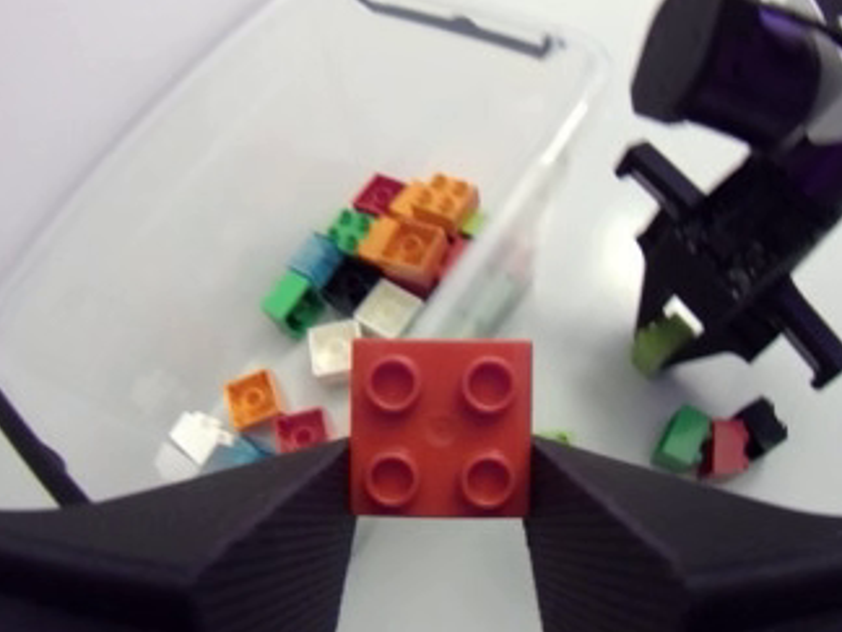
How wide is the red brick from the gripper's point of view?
about 3.1 centimeters
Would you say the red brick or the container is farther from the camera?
the container
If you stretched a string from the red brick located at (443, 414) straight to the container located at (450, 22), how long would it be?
about 24.3 centimeters
